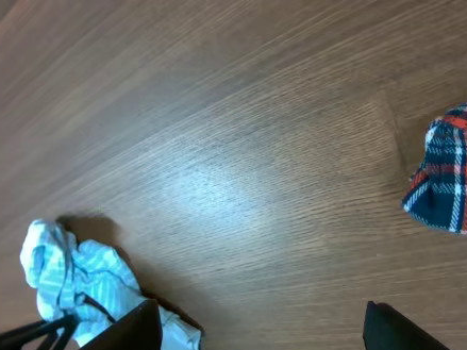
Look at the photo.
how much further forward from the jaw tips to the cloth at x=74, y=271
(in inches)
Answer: 9.4 in
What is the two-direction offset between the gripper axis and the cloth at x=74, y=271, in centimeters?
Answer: left: 22.1 cm / down: 17.1 cm
